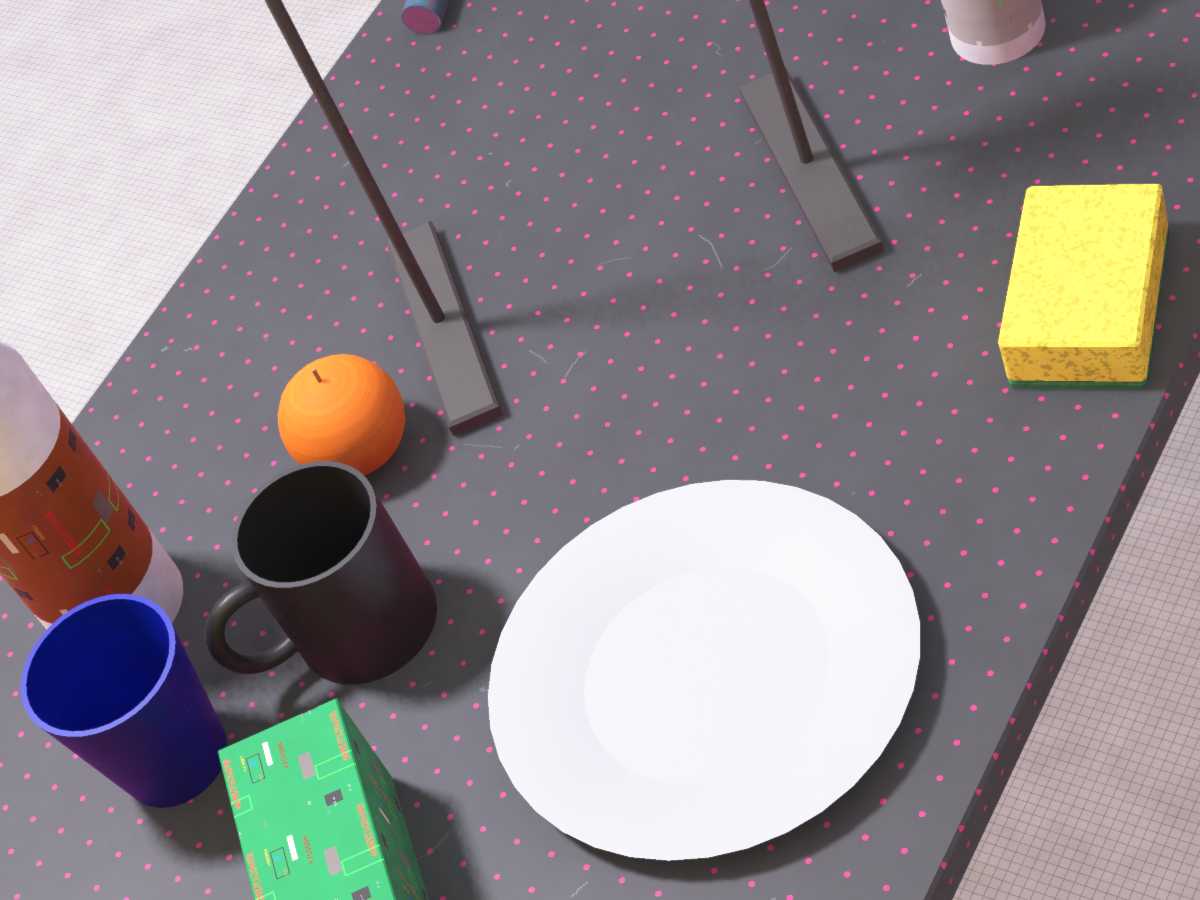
the cup at pixel 113,679 max extent	11 centimeters
width across the cup at pixel 113,679	7 centimeters
the plate measured width	22 centimeters
estimated width of the sponge at pixel 1085,287	8 centimeters
estimated depth of the plate	119 centimeters
